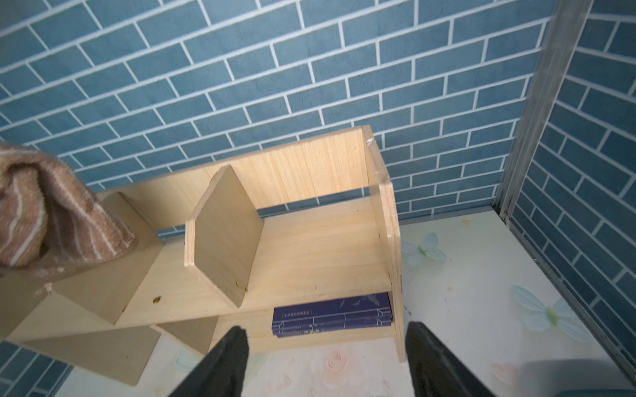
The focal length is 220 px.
Figure out whether the brown-and-cream striped cloth at column 60, row 233 lies left or right of the hand. left
How far does the hand have to reach forward to get level with the dark blue book at column 358, row 312? ~0.179 m
If the gripper were to line up with the dark blue book at column 358, row 312, would it shift left or right? right
What's the along-axis gap between the gripper tips and the brown-and-cream striped cloth at column 60, row 233? ~0.124 m
